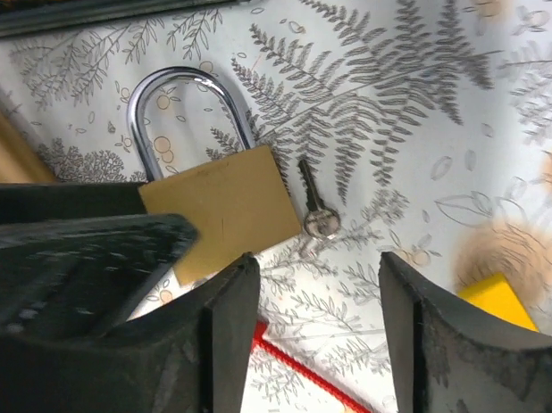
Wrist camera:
remaining end effector advance to the small key at (315,205):
2 in.
